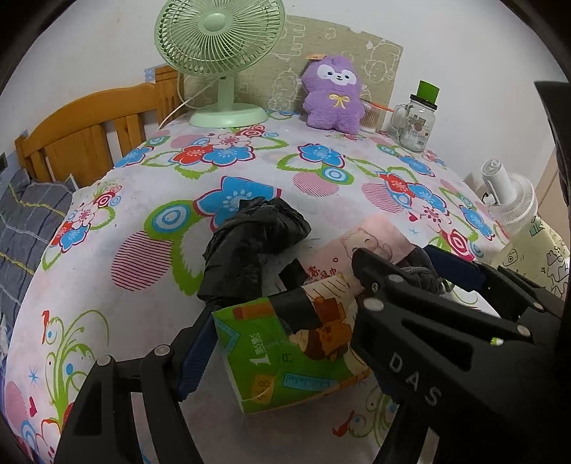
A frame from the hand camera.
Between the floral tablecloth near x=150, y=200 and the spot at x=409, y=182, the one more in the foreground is the floral tablecloth near x=150, y=200.
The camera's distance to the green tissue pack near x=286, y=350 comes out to 93 mm.
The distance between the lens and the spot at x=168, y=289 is 134 mm.
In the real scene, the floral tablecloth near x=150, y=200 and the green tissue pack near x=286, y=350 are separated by 200 mm, point to point.
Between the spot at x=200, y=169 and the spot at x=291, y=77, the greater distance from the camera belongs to the spot at x=291, y=77.
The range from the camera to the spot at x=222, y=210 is 194 mm.
